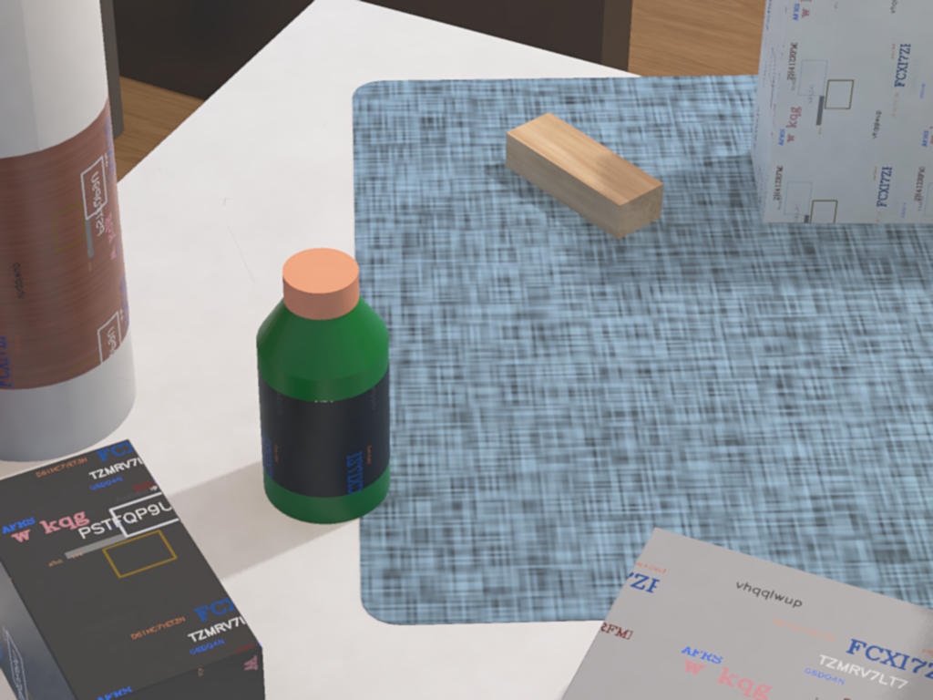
> Checking: how far is the bottle near column 323, row 393 from my camera right now, in mm?
931
> Checking: how far is the block near column 584, row 175 from my camera right now, in mm?
1142
> Checking: how far is the spot at pixel column 822, row 151 from my camera right now, in mm?
1121
